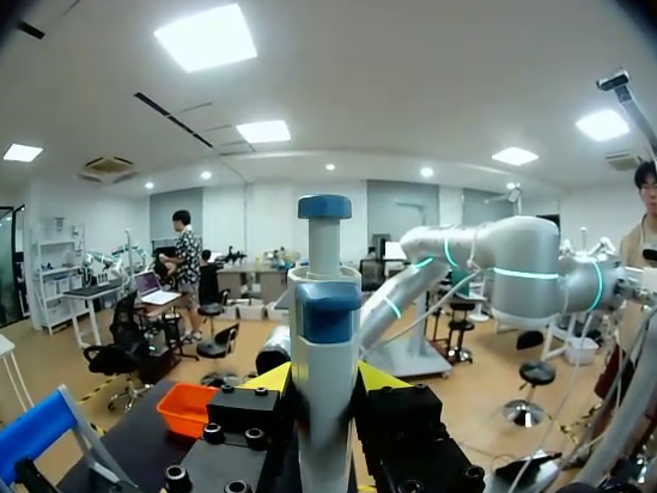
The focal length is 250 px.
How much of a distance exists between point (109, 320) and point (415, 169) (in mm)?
6087

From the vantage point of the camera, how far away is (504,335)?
109.53 inches

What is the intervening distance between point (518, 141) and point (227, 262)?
509.7 cm

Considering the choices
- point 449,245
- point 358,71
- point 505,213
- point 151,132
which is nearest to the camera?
point 449,245

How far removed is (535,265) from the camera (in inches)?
11.88

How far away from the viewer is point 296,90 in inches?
80.44

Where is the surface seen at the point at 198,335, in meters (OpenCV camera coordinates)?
(-1.617, 1.075, 2.708)

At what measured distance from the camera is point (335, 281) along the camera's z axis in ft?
0.257

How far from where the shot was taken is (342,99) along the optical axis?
2.257 m

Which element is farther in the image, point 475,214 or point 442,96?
point 475,214

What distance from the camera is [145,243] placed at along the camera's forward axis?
5284 mm

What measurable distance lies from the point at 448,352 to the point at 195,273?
2.953 metres

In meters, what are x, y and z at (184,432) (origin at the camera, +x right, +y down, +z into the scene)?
(-0.382, 0.483, 0.456)

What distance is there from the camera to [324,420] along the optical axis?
0.242 feet

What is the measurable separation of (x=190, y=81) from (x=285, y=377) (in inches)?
94.36

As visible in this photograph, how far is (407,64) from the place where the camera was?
5.149 feet

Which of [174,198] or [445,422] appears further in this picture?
[174,198]

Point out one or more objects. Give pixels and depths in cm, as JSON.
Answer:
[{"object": "pipette", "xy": [322, 366], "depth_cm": 7.2}]
